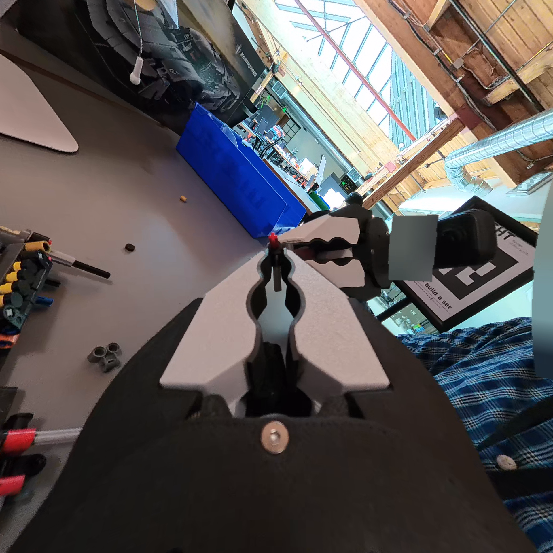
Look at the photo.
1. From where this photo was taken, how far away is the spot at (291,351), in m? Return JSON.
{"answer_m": 0.073}
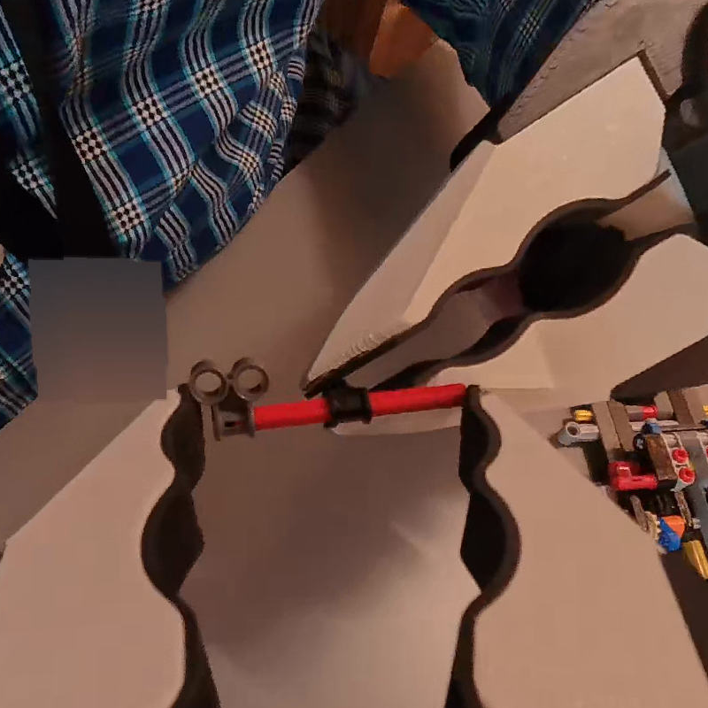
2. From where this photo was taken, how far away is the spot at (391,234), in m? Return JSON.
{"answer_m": 0.346}
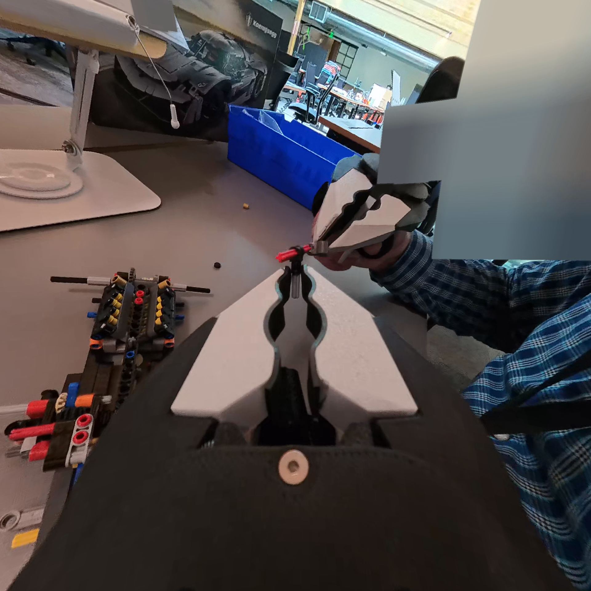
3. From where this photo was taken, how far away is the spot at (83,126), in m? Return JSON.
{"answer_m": 0.316}
